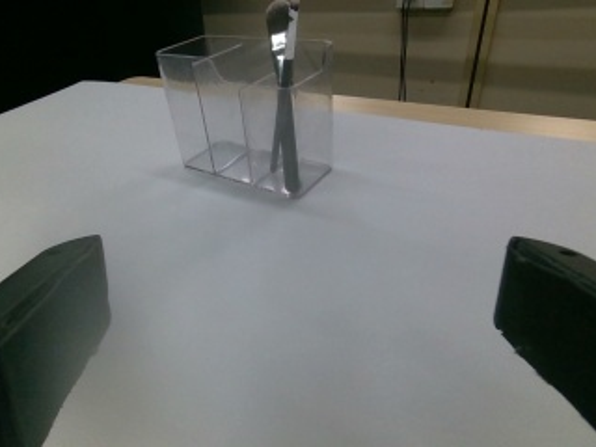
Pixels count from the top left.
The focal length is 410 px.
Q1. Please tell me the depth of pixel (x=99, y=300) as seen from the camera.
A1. 8.0 centimeters

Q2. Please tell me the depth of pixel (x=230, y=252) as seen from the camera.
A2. 26.1 centimeters

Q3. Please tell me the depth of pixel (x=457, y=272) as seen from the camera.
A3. 23.6 centimeters

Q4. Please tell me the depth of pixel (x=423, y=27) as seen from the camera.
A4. 134.4 centimeters

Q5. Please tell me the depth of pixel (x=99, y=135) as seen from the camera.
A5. 43.7 centimeters

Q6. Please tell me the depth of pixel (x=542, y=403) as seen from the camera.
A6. 17.3 centimeters

